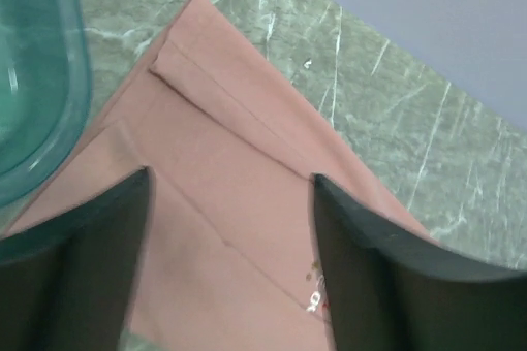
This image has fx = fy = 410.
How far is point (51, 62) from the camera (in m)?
0.31
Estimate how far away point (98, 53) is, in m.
0.33
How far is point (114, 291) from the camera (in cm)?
11.1
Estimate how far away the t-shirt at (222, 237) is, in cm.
39.3
